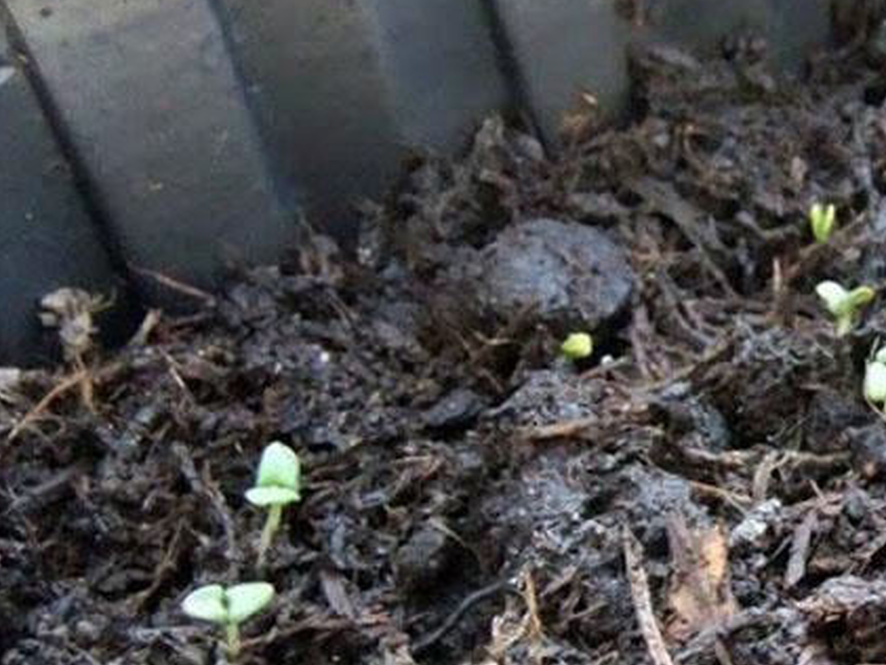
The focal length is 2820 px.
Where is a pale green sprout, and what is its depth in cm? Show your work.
Pixel: (274, 491)
Endpoints: (262, 560), (283, 445)
Size in the image = √((283 - 262)² + (560 - 445)²) = 117 px
Actual size ≈ 1.2 cm
Depth = focal length × actual size / size in the image = 2820 × 1.2 / 117 = 28.9 cm
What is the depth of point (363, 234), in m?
0.321
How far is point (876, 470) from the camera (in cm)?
28.2
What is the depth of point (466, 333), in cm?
30.9
